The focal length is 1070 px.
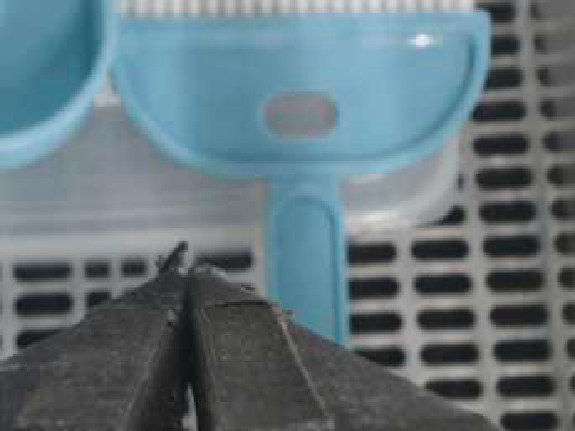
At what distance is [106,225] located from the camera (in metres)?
0.352

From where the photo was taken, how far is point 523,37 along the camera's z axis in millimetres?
456

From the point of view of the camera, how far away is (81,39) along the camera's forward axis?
0.354 metres

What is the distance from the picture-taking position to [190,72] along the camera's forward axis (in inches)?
13.93

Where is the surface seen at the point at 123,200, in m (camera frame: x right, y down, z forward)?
(-0.055, -0.005, 0.354)

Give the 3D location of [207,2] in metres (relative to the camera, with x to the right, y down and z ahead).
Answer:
(-0.028, -0.073, 0.367)

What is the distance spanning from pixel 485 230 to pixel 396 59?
4.07 inches

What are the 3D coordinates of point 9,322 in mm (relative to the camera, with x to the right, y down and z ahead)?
(-108, 41, 406)

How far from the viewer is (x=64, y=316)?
41.0 centimetres

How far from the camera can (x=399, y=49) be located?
0.360 m

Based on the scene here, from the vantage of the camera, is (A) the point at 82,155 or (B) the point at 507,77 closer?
(A) the point at 82,155

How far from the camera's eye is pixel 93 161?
357mm

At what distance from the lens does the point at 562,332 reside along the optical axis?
1.402 feet

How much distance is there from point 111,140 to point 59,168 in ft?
0.066

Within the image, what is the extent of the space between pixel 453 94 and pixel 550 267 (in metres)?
0.110

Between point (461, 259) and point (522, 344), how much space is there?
0.136ft

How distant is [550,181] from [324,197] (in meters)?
0.146

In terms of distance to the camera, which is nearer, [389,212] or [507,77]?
[389,212]

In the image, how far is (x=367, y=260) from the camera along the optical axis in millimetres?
430

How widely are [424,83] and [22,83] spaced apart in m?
0.133
